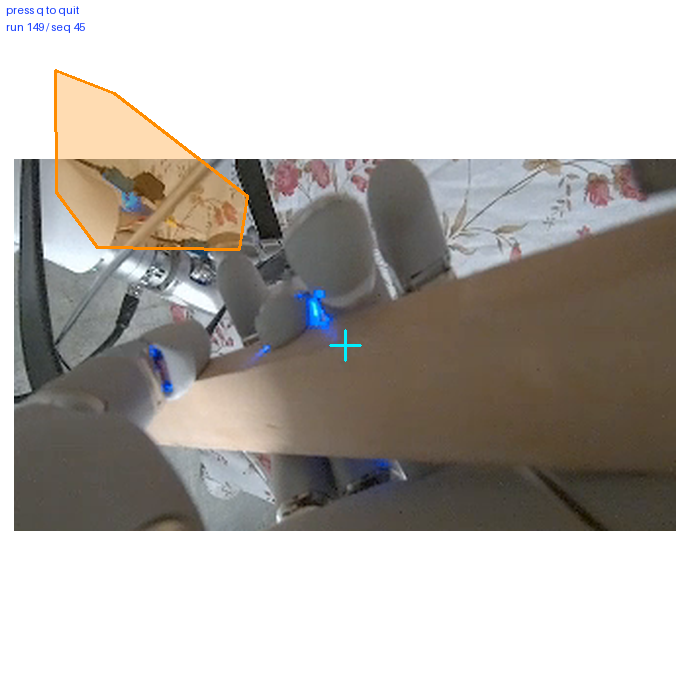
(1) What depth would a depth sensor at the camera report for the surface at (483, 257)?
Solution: 0.58 m
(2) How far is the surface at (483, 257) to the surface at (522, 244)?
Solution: 0.05 m
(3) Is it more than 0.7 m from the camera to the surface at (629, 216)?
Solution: nope
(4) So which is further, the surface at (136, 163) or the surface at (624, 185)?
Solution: the surface at (136, 163)
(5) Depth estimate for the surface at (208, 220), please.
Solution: 0.82 m
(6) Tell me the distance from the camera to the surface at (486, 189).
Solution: 0.56 m
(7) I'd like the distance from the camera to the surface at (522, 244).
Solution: 0.55 m
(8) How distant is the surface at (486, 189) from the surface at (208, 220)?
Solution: 0.51 m
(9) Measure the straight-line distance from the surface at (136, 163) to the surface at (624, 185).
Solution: 0.83 m
